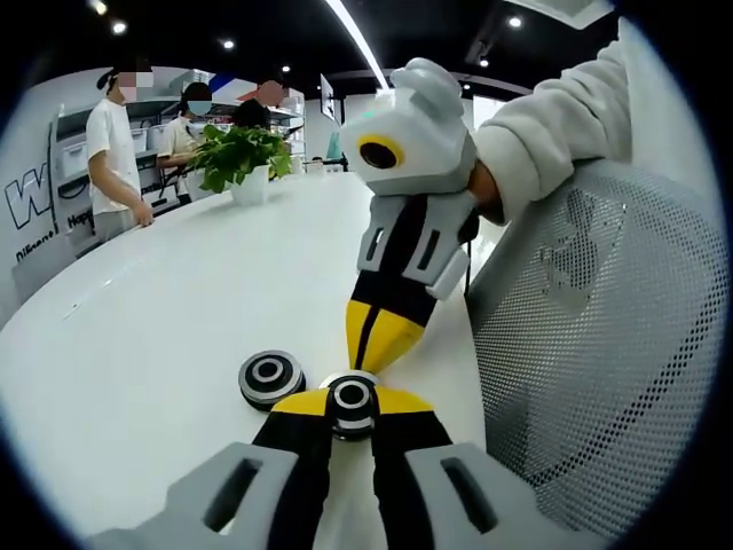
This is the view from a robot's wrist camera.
Find which of pixel (316,181) and pixel (419,76) lies farther from the camera.
=> pixel (316,181)
Find which of pixel (321,177) and pixel (196,408) lies farther from the camera.
=> pixel (321,177)
Find which of pixel (346,75) and pixel (565,254) lies farther from the camera.
=> pixel (346,75)
Estimate the distance between the camera and pixel (235,366). Report lengths in cm.
=> 16.0
Report the point-to-point distance between pixel (316,181) and pixel (419,76). Report lengths in cm.
=> 113.1
How far from pixel (321,177) is pixel (235,366)? Report lengths in cm.
=> 134.0
